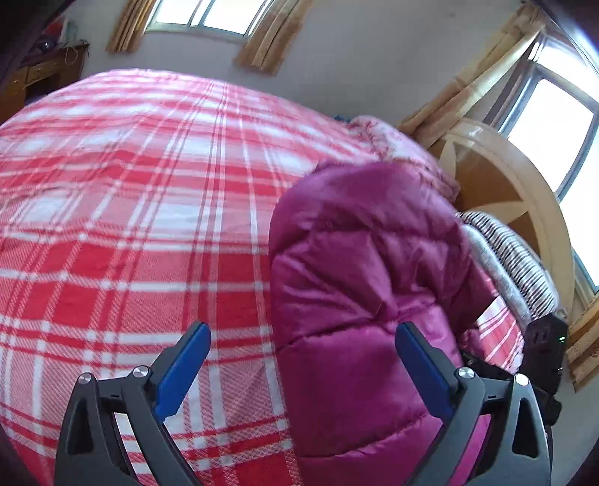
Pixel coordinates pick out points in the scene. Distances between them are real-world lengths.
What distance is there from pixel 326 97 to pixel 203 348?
2182mm

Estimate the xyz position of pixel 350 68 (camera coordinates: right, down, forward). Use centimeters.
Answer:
(42.5, -167.2, 148.3)

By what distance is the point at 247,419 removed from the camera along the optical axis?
0.115 m

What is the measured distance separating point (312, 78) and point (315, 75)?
4.3cm

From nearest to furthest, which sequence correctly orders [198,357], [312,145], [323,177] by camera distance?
[198,357]
[323,177]
[312,145]

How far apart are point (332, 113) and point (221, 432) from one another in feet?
7.407

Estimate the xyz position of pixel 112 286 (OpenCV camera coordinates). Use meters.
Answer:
(-0.138, 0.021, 0.125)

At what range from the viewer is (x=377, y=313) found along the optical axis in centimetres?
13.0

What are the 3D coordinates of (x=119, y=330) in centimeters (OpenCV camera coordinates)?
(-11.9, 4.7, 11.0)

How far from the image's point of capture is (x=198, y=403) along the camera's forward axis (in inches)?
4.26

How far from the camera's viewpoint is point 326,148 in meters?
0.602

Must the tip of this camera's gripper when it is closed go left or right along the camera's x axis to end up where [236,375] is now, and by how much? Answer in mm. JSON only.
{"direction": "left", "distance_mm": 42}

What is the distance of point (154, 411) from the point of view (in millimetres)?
49

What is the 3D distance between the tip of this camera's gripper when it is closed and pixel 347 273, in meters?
0.038

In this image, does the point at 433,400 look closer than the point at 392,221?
Yes

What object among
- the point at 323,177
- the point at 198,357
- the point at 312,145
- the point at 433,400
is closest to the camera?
the point at 433,400

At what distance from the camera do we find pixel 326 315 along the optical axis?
0.426 feet

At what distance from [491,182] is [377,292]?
3.996 ft

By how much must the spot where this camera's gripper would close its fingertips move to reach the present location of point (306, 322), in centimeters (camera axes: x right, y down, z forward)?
(0.3, 0.2, 0.0)

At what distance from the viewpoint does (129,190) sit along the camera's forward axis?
0.189 m

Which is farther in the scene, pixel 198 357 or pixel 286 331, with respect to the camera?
pixel 286 331

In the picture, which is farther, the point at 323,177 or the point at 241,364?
the point at 323,177

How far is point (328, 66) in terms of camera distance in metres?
1.456

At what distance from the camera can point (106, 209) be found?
160mm

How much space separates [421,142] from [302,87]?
1.110 m

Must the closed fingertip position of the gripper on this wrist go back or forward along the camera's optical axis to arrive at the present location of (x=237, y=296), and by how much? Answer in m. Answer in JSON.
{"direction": "forward", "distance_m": 0.044}

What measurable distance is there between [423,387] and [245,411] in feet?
0.343
